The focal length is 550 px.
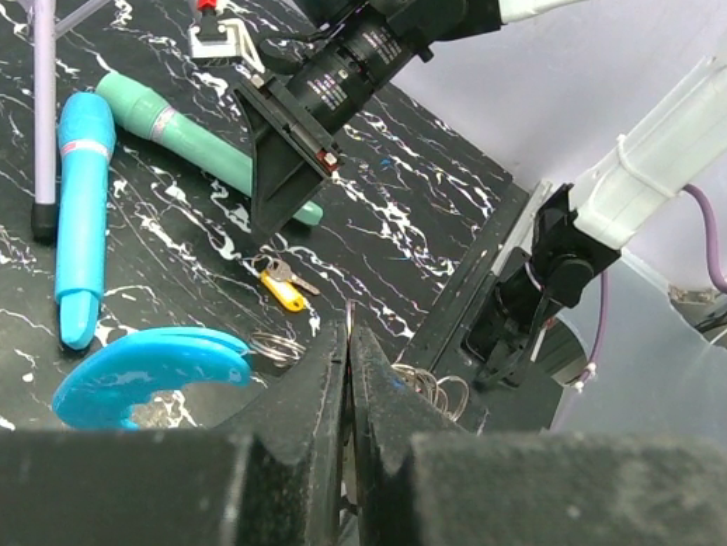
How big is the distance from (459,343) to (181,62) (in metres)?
0.440

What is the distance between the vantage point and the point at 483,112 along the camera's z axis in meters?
0.801

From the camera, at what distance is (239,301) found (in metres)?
0.463

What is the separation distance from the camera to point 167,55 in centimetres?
61.4

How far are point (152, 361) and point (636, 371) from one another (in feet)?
2.066

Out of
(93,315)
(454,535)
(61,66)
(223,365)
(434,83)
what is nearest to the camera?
(454,535)

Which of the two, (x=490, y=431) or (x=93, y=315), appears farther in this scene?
(x=490, y=431)

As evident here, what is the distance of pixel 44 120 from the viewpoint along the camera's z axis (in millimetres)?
387

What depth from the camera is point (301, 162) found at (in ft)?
1.368

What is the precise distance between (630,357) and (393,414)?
2.186 feet

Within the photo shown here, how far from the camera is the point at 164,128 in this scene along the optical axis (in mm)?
502

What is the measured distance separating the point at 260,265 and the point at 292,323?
0.207 ft

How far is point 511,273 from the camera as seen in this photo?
63.1 cm

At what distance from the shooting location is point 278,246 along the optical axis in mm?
520

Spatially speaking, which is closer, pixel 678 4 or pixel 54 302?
pixel 54 302

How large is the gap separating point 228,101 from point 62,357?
35.4cm

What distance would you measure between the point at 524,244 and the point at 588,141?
19.2 cm

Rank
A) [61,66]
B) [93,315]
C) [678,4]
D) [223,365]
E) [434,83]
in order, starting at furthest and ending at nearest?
[434,83] > [678,4] > [61,66] > [93,315] > [223,365]

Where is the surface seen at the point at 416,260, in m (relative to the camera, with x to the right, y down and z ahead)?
(0.056, -0.014, 0.594)

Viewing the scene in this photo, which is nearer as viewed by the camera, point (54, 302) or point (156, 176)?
point (54, 302)

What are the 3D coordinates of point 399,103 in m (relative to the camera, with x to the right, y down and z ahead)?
(0.051, -0.241, 0.781)

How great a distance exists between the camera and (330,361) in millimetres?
110

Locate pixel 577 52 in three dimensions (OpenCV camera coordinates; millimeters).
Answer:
(275, -283, 703)
